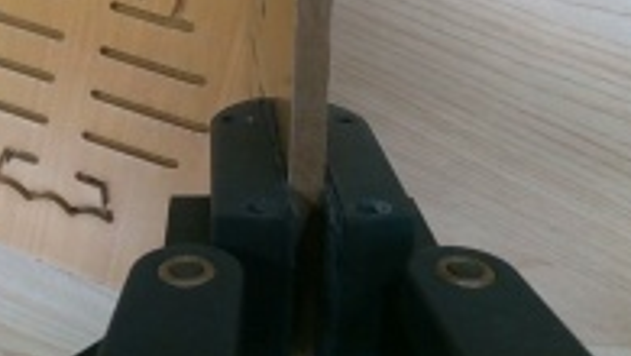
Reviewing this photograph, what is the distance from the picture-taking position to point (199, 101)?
221 mm

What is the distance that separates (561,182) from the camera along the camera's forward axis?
0.228 m

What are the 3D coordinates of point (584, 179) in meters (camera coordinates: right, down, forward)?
(0.081, 0.000, 0.227)

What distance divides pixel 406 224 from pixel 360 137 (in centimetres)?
2.5

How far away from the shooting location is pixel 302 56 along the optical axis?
8.1cm

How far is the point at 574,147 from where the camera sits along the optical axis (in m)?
0.224

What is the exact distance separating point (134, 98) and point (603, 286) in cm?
16.0

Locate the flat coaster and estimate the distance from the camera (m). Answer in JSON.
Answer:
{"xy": [59, 53], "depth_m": 0.219}

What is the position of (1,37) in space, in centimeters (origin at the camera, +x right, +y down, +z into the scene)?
(-10.4, -4.6, 21.9)

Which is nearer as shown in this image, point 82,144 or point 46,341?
point 82,144

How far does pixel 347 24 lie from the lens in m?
0.217

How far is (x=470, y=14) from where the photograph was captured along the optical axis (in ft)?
0.699

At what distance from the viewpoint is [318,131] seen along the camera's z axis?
8.4cm

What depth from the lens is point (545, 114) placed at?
22.1cm

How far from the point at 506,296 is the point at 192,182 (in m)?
0.167

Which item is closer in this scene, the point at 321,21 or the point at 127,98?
the point at 321,21

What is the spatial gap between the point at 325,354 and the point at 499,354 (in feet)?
0.084

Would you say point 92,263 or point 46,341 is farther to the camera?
point 46,341
